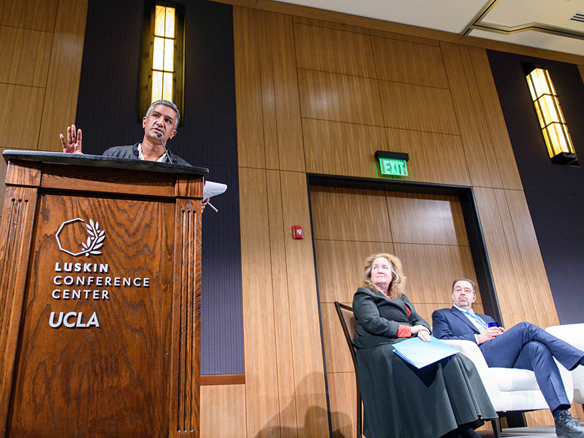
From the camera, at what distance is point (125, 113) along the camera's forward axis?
3702 mm

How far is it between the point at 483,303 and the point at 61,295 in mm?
3985

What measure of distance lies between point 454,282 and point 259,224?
1.54 meters

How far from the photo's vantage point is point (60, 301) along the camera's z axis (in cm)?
115

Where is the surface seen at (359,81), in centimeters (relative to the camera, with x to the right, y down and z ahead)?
(67, -137, 461)

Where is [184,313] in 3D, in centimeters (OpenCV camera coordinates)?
(-28, 24, 119)

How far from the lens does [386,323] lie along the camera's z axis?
2524 mm

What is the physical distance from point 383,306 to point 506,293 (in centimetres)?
203

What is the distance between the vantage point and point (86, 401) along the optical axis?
1.09m

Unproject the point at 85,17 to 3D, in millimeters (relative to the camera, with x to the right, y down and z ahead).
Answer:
(-1749, -1704, 3882)

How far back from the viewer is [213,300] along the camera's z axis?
3.37 metres

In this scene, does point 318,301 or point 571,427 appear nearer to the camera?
point 571,427

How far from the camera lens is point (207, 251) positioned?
3.49m

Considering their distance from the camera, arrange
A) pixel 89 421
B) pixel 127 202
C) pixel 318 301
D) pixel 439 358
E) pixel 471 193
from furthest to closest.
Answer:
1. pixel 471 193
2. pixel 318 301
3. pixel 439 358
4. pixel 127 202
5. pixel 89 421

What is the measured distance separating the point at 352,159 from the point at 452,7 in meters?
2.05

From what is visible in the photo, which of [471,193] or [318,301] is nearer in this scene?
[318,301]

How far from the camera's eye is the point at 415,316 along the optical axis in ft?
9.28

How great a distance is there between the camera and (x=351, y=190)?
4.30 meters

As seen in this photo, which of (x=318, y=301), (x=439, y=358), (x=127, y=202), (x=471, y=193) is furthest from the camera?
(x=471, y=193)

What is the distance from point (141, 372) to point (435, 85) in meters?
4.55

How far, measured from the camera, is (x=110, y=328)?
3.78ft

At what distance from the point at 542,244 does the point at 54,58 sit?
4687 millimetres

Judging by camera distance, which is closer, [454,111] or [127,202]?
[127,202]
